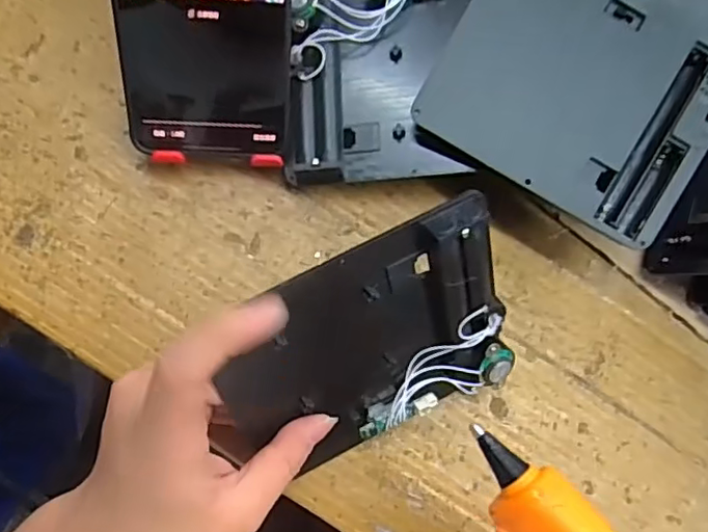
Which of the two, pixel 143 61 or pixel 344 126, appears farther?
pixel 143 61

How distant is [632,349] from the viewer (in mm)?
342

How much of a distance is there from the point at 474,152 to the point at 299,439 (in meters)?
0.162

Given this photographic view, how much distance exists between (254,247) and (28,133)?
131mm

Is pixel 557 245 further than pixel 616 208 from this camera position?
Yes

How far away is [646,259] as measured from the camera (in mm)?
351

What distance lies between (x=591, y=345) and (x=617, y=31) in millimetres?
157

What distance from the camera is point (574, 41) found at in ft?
1.034

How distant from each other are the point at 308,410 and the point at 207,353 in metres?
0.079

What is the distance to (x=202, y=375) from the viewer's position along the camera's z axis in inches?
8.19

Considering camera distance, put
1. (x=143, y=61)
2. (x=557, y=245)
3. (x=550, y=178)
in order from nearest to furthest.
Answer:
(x=550, y=178) < (x=557, y=245) < (x=143, y=61)

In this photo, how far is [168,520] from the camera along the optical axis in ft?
0.754

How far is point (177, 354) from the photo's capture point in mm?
205

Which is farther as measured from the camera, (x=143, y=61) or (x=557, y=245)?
(x=143, y=61)

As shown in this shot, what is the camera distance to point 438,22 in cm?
33.6

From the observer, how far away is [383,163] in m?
0.326

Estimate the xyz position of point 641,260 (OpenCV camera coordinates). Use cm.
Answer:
(16.0, -0.1, 35.2)

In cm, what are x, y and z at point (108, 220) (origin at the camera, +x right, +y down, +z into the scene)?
(-12.7, -2.2, 32.3)

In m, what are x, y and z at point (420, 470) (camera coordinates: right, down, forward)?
(0.035, 0.106, 0.311)

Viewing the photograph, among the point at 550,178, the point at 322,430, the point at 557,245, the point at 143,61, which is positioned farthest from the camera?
the point at 143,61

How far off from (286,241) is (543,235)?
0.468ft

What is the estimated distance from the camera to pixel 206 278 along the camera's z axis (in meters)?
0.322

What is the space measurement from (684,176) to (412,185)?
13.3cm
